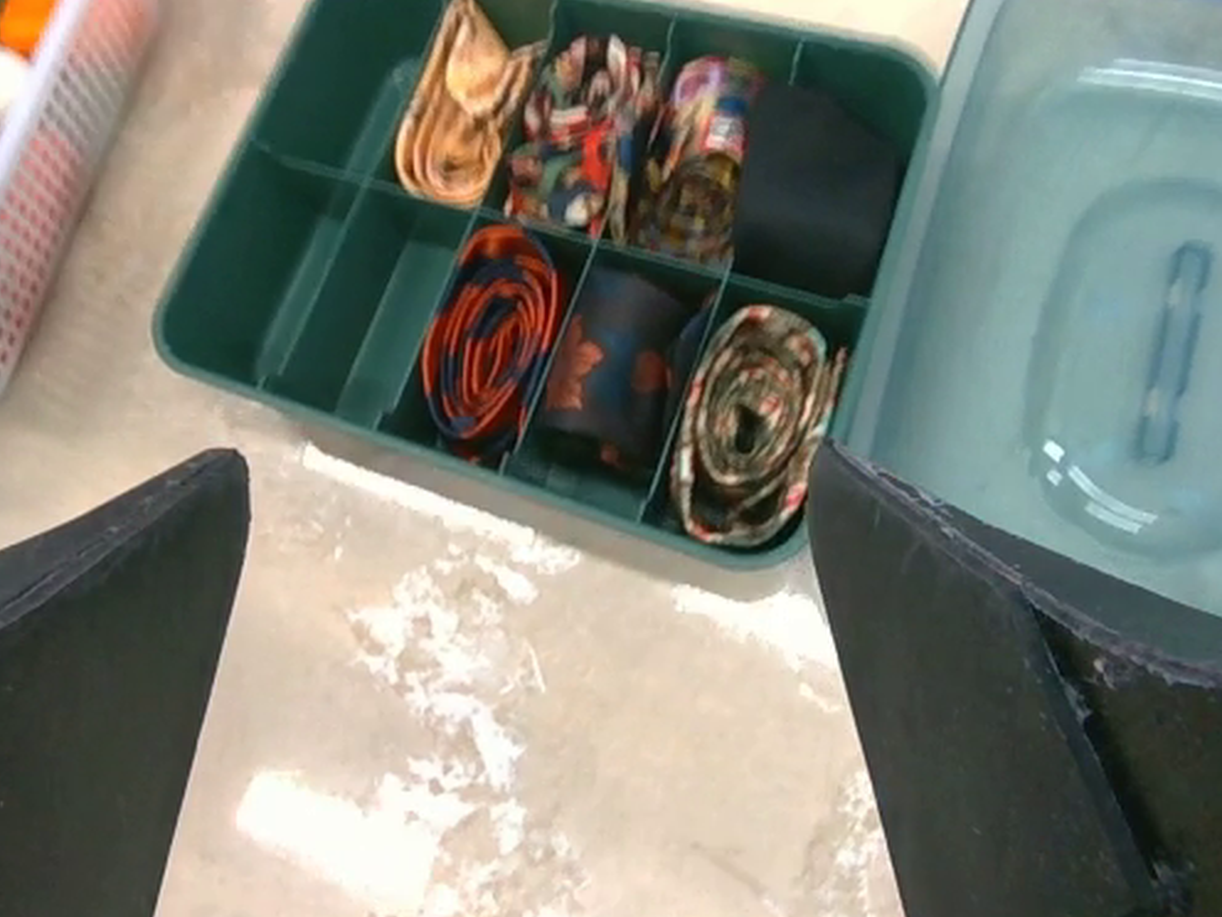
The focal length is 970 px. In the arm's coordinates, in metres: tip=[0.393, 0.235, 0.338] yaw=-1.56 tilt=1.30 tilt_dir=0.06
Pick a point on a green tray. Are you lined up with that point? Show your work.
Green tray: pixel (346, 245)
Going straight down, the gripper lands at: (672, 674)
Offset right in the picture: about -0.141 m
Offset up in the picture: about 0.197 m
Picture right, in the arm's axes = (cos(yaw), sin(yaw)) = (cos(-1.56), sin(-1.56)) = (0.011, -1.000)
Picture up, in the arm's axes = (-sin(yaw), cos(yaw)) = (1.000, 0.011)
Move = offset right * picture right + offset up * picture up = -0.141 * (0.011, -1.000) + 0.197 * (1.000, 0.011) = (0.195, 0.143) m
New position = tip + move = (0.393, 0.235) + (0.195, 0.143) = (0.588, 0.378) m
Length of the move = sqrt(0.195^2 + 0.143^2) = 0.242 m
Lined up (within 0.02 m)? 0.242 >= 0.02, so no
